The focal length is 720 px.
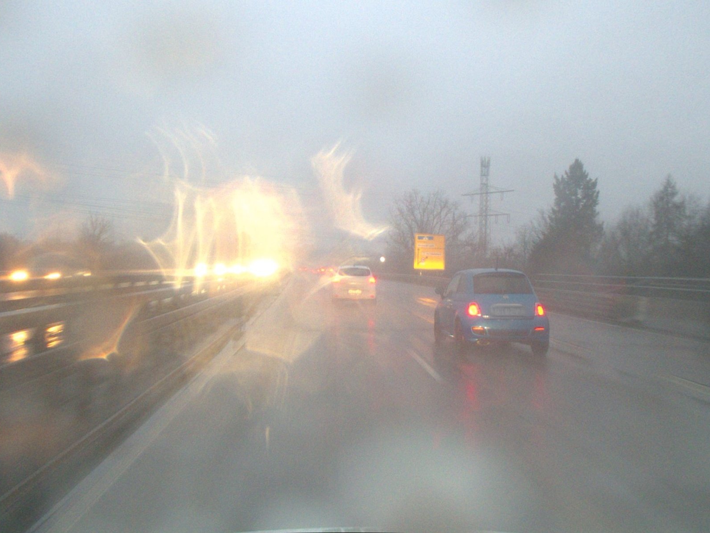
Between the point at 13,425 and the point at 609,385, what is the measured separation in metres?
8.85

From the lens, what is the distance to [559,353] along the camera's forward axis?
11625 mm

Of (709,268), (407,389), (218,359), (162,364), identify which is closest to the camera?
(162,364)

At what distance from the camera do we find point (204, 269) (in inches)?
2034

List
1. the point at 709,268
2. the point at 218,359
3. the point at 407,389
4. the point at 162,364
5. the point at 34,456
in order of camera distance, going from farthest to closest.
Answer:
1. the point at 407,389
2. the point at 709,268
3. the point at 218,359
4. the point at 162,364
5. the point at 34,456

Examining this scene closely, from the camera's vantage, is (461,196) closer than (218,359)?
No

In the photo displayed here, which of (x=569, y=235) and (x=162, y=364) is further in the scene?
(x=569, y=235)

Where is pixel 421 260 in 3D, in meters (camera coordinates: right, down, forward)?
(6.56, -0.52, 71.09)

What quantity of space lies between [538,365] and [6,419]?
825cm

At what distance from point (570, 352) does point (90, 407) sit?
25.0 feet

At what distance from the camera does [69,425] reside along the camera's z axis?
6.23 metres

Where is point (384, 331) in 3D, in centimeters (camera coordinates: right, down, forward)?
(293, 617, 7121)

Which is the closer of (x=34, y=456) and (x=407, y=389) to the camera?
(x=34, y=456)

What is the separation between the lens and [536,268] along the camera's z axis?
39.2 feet

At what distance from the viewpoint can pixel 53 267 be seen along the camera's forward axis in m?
30.2

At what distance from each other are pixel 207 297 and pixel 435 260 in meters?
54.6

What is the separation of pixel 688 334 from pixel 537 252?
7279 millimetres

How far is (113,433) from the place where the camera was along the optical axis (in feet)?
20.7

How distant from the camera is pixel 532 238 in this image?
11781 millimetres

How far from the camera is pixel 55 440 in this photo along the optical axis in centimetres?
574

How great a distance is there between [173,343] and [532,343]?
610 centimetres

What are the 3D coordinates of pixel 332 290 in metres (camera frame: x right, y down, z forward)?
(-0.81, 0.83, 26.02)

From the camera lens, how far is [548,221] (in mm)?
11770
